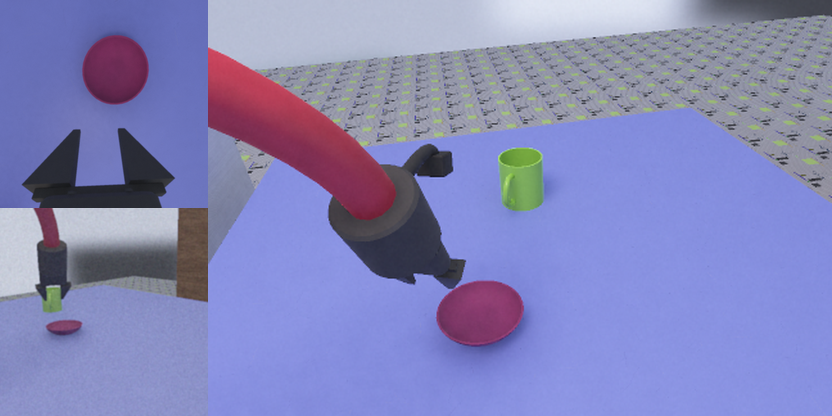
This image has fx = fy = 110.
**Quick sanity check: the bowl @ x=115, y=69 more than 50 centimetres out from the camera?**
No.

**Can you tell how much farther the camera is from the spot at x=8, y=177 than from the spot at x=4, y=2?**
8.7 centimetres.

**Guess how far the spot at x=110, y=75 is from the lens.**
21.6 centimetres.

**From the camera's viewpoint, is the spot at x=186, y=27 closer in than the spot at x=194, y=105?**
Yes.

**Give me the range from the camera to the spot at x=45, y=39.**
19.9 centimetres.

